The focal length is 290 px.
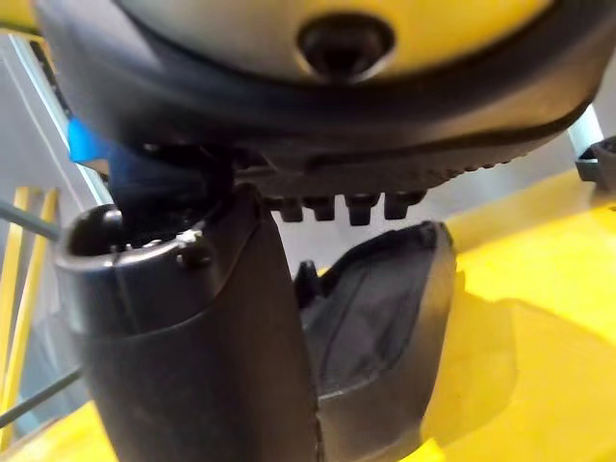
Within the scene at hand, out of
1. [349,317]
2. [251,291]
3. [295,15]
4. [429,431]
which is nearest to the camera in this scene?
[295,15]

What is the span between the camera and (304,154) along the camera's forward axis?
0.061 metres

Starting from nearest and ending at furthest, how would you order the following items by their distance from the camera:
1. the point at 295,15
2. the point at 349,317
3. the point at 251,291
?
1. the point at 295,15
2. the point at 251,291
3. the point at 349,317

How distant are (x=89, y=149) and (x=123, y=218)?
17 millimetres

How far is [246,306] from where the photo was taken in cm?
6.1

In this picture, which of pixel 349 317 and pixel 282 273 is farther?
pixel 349 317

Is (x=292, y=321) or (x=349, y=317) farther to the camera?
(x=349, y=317)

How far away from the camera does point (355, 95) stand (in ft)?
0.170

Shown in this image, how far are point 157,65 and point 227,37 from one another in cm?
1.4

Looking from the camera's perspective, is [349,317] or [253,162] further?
[349,317]

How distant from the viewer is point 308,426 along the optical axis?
0.077 metres

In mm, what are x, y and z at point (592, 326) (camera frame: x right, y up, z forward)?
(125, -41, 130)

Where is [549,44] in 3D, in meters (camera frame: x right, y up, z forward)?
(0.037, 0.030, 0.045)

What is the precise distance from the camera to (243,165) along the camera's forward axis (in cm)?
6.7

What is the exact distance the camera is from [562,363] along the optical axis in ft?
0.403

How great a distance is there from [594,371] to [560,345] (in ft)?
0.055

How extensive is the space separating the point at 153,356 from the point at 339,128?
54 mm

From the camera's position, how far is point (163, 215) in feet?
0.199

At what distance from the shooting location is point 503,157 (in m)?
0.067

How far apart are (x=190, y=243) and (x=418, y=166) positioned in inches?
2.06

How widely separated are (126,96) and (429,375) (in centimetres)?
15.3

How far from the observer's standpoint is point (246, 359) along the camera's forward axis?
0.199 feet

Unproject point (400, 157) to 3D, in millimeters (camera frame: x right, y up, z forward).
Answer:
(19, 17, 64)
